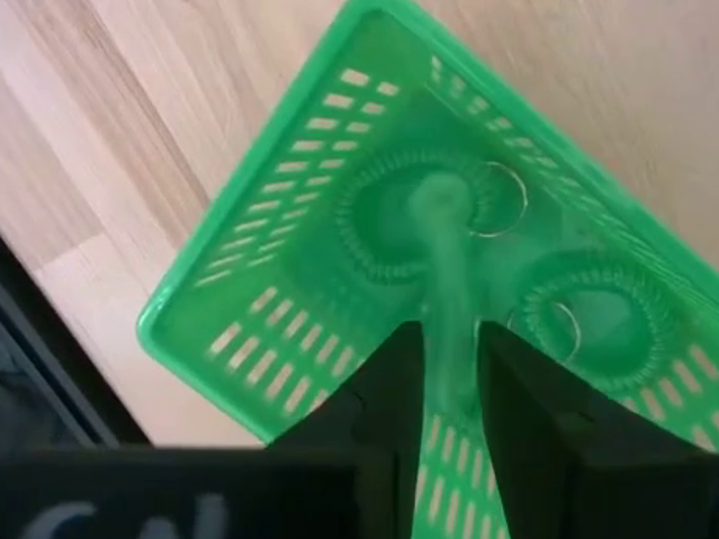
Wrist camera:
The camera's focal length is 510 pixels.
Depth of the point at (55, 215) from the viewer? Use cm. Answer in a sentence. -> Judging by eye, the point at (55, 215) is 19.8 centimeters from the camera.
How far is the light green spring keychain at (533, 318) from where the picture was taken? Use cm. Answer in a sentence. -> The range from the camera to the light green spring keychain at (533, 318) is 16.2 centimeters.
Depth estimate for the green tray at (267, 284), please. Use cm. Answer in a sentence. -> Looking through the camera, the green tray at (267, 284) is about 16.8 centimeters away.
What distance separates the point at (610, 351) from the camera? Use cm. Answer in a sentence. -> The distance between the lens and the point at (610, 351) is 15.9 centimeters.
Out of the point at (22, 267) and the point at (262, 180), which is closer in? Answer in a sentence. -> Weighing the point at (22, 267) against the point at (262, 180) for camera distance, the nearer is the point at (262, 180).
